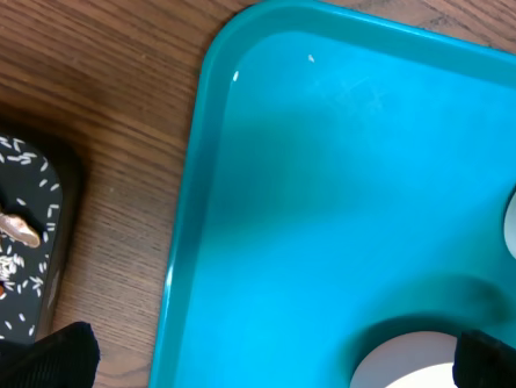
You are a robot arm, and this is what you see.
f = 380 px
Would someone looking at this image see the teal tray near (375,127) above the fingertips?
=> yes
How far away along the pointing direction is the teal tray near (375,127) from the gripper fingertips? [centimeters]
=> around 15.0 cm
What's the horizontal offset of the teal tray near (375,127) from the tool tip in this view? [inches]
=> 2.3 in to the right
